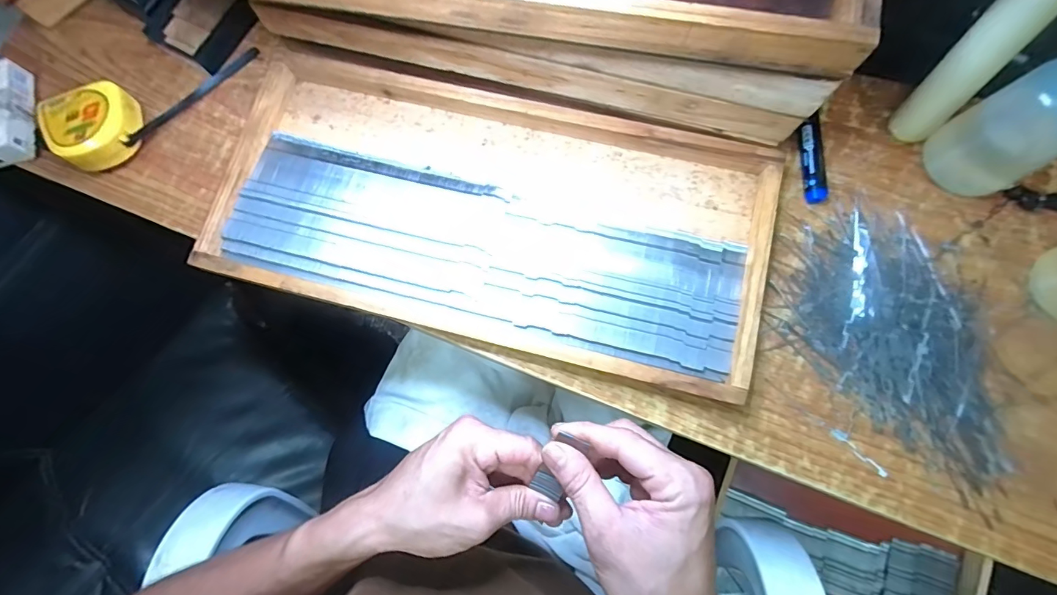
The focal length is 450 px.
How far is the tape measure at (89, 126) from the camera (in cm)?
37.7
